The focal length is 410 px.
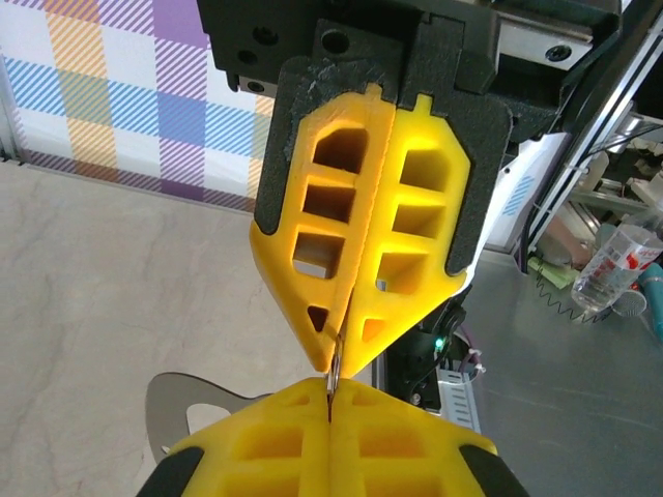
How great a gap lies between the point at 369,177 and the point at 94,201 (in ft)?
2.437

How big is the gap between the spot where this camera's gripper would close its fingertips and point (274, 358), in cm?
45.0

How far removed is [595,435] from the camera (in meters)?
0.529

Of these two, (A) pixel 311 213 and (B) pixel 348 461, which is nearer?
(B) pixel 348 461

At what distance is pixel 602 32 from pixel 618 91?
0.676 meters

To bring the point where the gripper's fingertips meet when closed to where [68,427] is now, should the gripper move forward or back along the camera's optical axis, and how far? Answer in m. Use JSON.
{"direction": "forward", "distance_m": 0.318}

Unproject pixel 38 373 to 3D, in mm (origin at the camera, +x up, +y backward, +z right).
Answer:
(-137, -448, -319)

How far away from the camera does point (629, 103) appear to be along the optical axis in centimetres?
62.8

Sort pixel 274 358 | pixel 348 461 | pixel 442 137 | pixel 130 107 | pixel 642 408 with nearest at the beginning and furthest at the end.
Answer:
pixel 348 461 → pixel 442 137 → pixel 274 358 → pixel 642 408 → pixel 130 107

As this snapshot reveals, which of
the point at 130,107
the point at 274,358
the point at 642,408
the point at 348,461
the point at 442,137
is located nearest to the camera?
the point at 348,461

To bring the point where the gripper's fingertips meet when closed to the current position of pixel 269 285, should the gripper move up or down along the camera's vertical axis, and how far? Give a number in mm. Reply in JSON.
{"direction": "up", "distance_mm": 27}

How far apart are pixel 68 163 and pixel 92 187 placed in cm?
14.6

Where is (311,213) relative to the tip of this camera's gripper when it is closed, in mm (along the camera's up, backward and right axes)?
(44, -2, -4)

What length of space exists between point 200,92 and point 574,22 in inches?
27.99

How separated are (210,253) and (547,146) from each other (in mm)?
606

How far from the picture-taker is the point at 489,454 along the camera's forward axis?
0.204 feet

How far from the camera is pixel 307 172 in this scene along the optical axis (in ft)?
0.280

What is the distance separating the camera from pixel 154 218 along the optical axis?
697 mm

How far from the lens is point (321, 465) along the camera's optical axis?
60 mm

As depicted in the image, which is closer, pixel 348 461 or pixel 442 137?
pixel 348 461

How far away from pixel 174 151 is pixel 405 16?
30.59 inches

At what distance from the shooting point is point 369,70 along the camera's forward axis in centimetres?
8.7

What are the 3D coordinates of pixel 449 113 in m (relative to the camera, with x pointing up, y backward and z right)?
(0.029, -0.087, 0.026)

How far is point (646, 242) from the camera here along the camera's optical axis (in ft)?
2.085

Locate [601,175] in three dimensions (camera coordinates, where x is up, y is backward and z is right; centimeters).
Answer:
(21.1, -114.1, 78.1)

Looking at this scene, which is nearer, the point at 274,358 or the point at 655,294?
the point at 274,358

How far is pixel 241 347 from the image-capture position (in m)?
0.528
